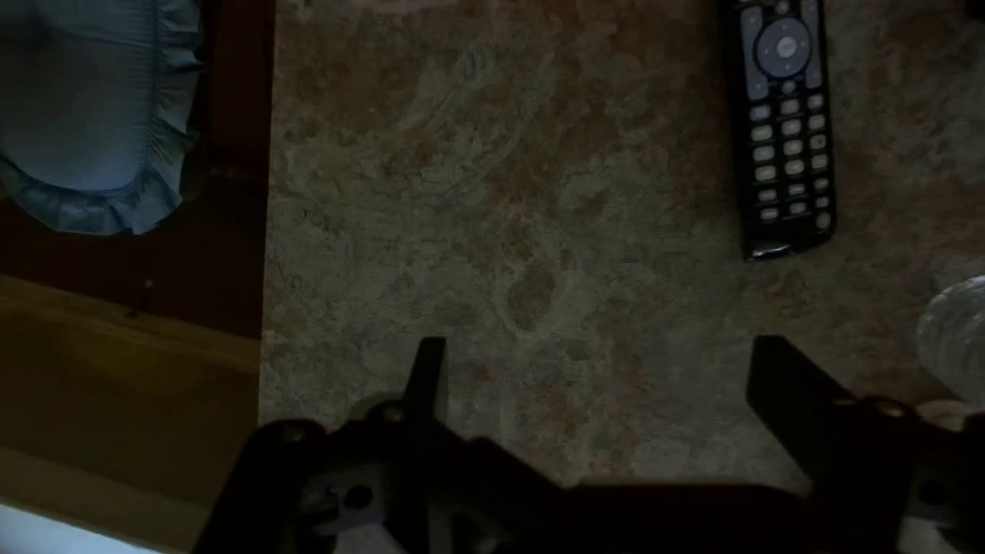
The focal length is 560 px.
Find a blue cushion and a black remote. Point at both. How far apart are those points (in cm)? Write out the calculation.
Blue cushion: pixel (85, 115), depth ≈ 50.9 cm
Black remote: pixel (786, 138), depth ≈ 27.7 cm
Offset across the image ≈ 51.9 cm
Depth offset = 50.9 - 27.7 = 23.2 cm
Straight-line distance = √(offset across the image² + depth offset²) = √(51.9² + 23.2²) = 56.8 cm
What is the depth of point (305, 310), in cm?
38.0
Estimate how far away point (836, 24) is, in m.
0.274
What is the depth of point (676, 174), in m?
0.310
